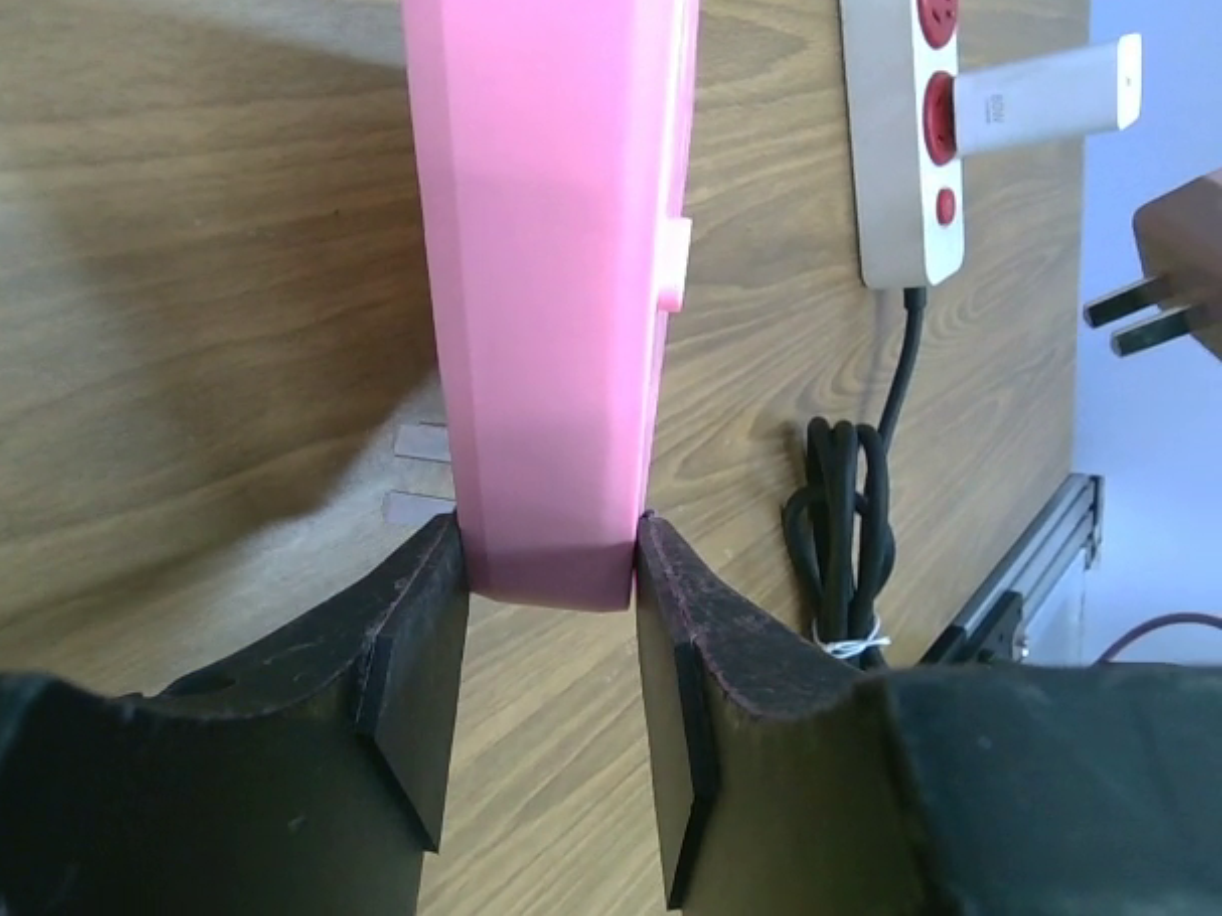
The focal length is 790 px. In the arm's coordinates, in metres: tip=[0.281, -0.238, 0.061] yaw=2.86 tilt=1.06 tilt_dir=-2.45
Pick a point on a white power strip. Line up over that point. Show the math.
White power strip: pixel (896, 192)
Spot straight below the gripper: (552, 529)
Error right in the image ≈ 0.224 m
Error up in the image ≈ 0.103 m
Image right, in the arm's axes = (cos(yaw), sin(yaw)) = (cos(2.86), sin(2.86)) = (-0.961, 0.278)
Image up, in the arm's axes = (-sin(yaw), cos(yaw)) = (-0.278, -0.961)
Move = error right * image right + error up * image up = 0.224 * (-0.961, 0.278) + 0.103 * (-0.278, -0.961) = (-0.244, -0.037) m
New position = tip + move = (0.281, -0.238) + (-0.244, -0.037) = (0.037, -0.275) m
Distance to move = sqrt((-0.244)^2 + (-0.037)^2) = 0.247 m
Lined up before the move (within 0.02 m)? 0.247 >= 0.02, so no
